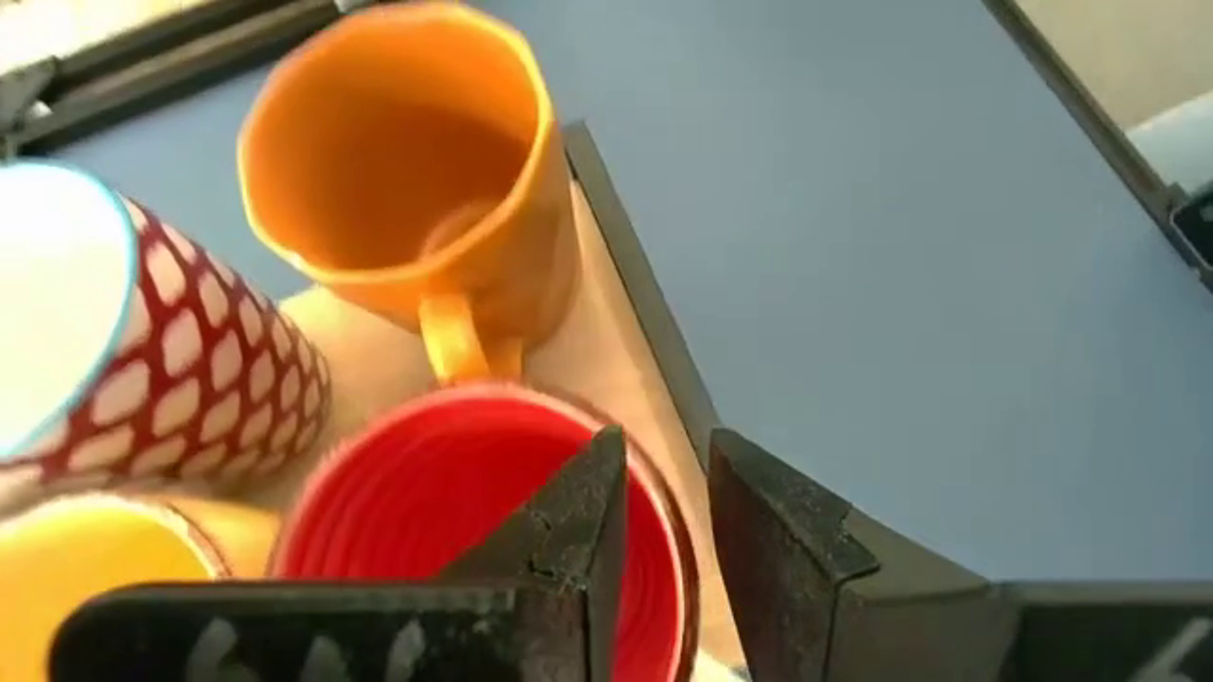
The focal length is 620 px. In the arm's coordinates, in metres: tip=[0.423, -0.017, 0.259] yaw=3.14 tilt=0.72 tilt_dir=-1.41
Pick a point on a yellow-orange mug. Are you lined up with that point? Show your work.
Yellow-orange mug: at (95, 542)
Going straight down, the gripper lands at: (696, 539)
Gap right in the picture ≈ -0.130 m
Gap up in the picture ≈ -0.014 m
Picture right, in the arm's axes = (cos(yaw), sin(yaw)) = (cos(3.14), sin(3.14)) = (-1.000, 0.002)
Picture up, in the arm's axes = (-sin(yaw), cos(yaw)) = (-0.002, -1.000)
Move = gap right * picture right + gap up * picture up = -0.130 * (-1.000, 0.002) + (-0.014) * (-0.002, -1.000) = (0.130, 0.014) m
New position = tip + move = (0.423, -0.017) + (0.130, 0.014) = (0.553, -0.003) m
Distance to move = sqrt(0.130^2 + 0.014^2) = 0.131 m
Lined up (within 0.02 m)? 0.131 >= 0.02, so no
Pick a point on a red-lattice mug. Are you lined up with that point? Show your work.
Red-lattice mug: at (165, 379)
Going straight down, the gripper lands at: (696, 539)
Gap right in the picture ≈ -0.130 m
Gap up in the picture ≈ 0.027 m
Picture right, in the arm's axes = (cos(yaw), sin(yaw)) = (cos(3.14), sin(3.14)) = (-1.000, 0.002)
Picture up, in the arm's axes = (-sin(yaw), cos(yaw)) = (-0.002, -1.000)
Move = gap right * picture right + gap up * picture up = -0.130 * (-1.000, 0.002) + 0.027 * (-0.002, -1.000) = (0.130, -0.027) m
New position = tip + move = (0.423, -0.017) + (0.130, -0.027) = (0.553, -0.044) m
Distance to move = sqrt(0.130^2 + (-0.027)^2) = 0.133 m
Lined up (within 0.02 m)? 0.133 >= 0.02, so no
